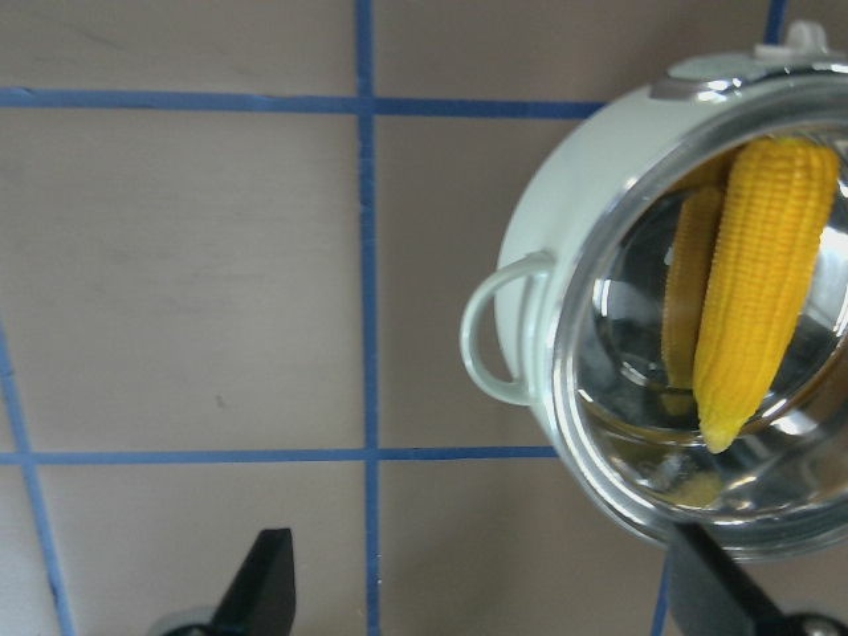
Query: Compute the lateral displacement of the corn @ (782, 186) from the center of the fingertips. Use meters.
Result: Looks like 0.154m to the right.
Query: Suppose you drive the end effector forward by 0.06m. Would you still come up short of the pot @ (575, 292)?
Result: Yes.
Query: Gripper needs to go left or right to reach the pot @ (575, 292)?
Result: Confirmed: right.
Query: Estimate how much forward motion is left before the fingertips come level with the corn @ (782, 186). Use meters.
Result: The corn @ (782, 186): 0.138m.
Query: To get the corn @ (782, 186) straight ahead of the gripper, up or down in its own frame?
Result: Move the gripper up.
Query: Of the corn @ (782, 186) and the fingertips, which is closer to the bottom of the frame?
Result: The fingertips are closer to the bottom edge than the corn @ (782, 186).
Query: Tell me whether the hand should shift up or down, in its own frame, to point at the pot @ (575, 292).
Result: You'd move up.
